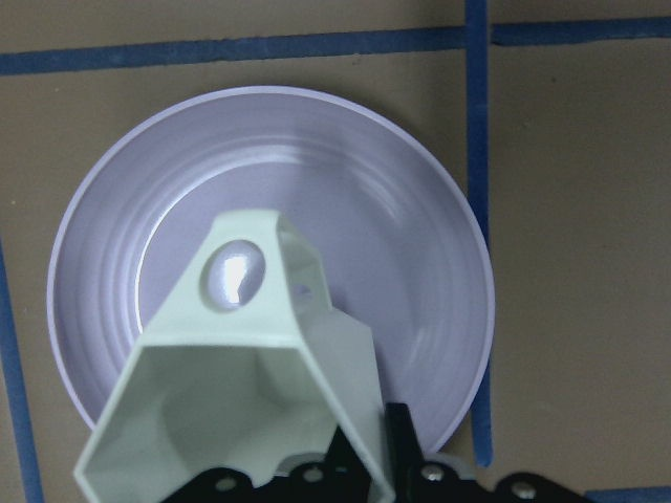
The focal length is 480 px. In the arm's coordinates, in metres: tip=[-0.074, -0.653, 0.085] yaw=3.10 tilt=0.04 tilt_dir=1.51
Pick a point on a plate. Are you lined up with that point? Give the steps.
Plate: pixel (392, 227)
Where the gripper would land: (363, 342)
Gap right in the image: about 0.014 m
Gap up in the image: about 0.059 m
Image right, in the arm's axes = (cos(yaw), sin(yaw)) = (cos(3.10), sin(3.10)) = (-0.999, 0.042)
Image up, in the arm's axes = (-sin(yaw), cos(yaw)) = (-0.042, -0.999)
Move = gap right * image right + gap up * image up = 0.014 * (-0.999, 0.042) + 0.059 * (-0.042, -0.999) = (-0.016, -0.058) m
New position = tip + move = (-0.074, -0.653) + (-0.016, -0.058) = (-0.090, -0.711) m
Distance to move = sqrt((-0.016)^2 + (-0.058)^2) = 0.060 m
Lined up (within 0.02 m)? 0.060 >= 0.02, so no
